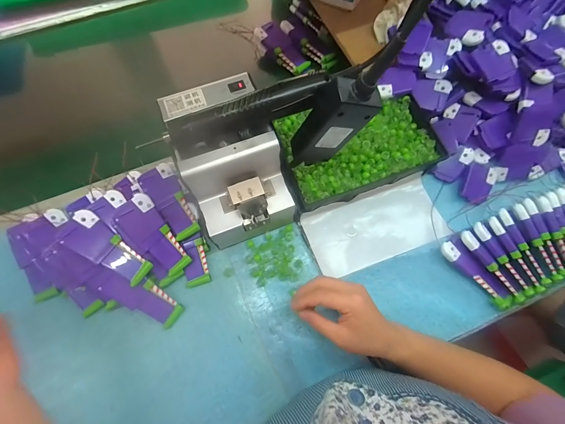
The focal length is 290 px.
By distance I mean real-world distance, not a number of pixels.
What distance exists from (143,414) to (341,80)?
1.553 ft

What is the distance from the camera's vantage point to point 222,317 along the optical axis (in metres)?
0.42

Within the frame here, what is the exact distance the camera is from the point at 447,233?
0.45 m

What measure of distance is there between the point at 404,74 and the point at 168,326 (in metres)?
0.53

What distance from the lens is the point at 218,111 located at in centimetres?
32.5

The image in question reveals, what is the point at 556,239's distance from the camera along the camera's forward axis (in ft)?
1.42

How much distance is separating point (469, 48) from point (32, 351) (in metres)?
0.79

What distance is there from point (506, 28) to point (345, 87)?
0.40 m

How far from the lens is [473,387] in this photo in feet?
1.09

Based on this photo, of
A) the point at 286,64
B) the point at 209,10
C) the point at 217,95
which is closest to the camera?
the point at 217,95

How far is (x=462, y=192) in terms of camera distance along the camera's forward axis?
48.0 cm

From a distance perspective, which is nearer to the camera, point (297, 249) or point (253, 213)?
point (253, 213)

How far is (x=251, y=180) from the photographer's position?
373 mm

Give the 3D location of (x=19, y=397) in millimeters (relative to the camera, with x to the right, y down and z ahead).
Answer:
(-260, 183, 285)

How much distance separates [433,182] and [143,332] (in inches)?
20.02

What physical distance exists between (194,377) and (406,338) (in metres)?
0.28

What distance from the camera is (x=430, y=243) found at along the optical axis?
1.503 feet

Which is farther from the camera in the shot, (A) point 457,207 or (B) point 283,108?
(A) point 457,207

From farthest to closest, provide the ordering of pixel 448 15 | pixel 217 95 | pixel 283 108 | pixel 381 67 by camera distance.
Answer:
1. pixel 448 15
2. pixel 217 95
3. pixel 283 108
4. pixel 381 67

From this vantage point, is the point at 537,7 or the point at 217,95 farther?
the point at 537,7

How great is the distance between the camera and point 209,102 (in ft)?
1.20

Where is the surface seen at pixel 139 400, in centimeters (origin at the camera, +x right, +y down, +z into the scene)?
(-19.3, 25.4, 38.9)

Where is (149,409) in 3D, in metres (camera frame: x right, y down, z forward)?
(-0.178, 0.264, 0.386)
